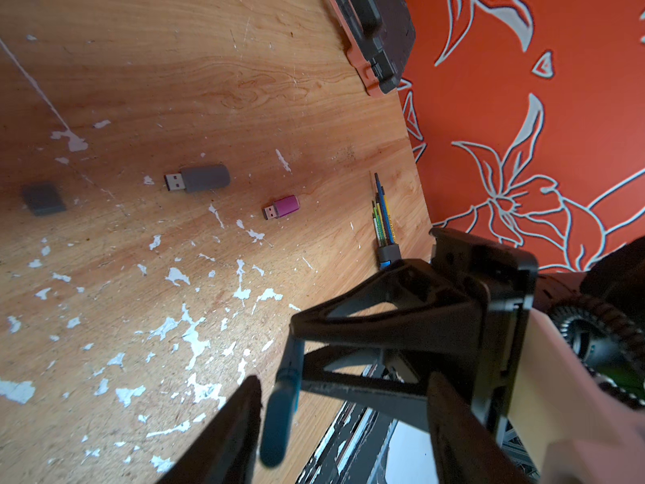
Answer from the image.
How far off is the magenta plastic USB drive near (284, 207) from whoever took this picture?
Approximately 11.6 inches.
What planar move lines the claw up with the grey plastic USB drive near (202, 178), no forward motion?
4.7 inches to the left and 0.9 inches up, roughly.
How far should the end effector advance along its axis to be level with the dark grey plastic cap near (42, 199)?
About 3.5 inches, forward only.
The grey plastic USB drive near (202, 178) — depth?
Maybe 9.0 inches.
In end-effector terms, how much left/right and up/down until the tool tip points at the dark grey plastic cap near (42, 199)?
That's 7.0 inches to the left and 1.3 inches up.
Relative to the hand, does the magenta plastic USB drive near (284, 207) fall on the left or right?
The magenta plastic USB drive near (284, 207)? left.
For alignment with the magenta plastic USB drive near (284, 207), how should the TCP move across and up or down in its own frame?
To line the gripper up with the magenta plastic USB drive near (284, 207) in its own frame, it should move 2.6 inches to the left and 0.8 inches down.
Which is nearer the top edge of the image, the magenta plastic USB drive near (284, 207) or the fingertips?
The magenta plastic USB drive near (284, 207) is nearer the top of the image than the fingertips.
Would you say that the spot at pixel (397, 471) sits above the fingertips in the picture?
No.
